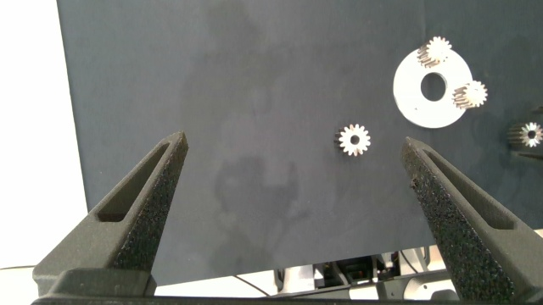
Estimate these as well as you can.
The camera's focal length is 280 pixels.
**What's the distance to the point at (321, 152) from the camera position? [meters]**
It's roughly 0.463 m from the lens.

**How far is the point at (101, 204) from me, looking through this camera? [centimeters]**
Somewhere near 8.1 cm.

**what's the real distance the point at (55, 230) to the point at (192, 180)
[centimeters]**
Approximately 22.6 cm.

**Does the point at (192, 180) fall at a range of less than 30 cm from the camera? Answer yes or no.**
no

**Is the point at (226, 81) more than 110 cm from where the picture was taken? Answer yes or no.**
no

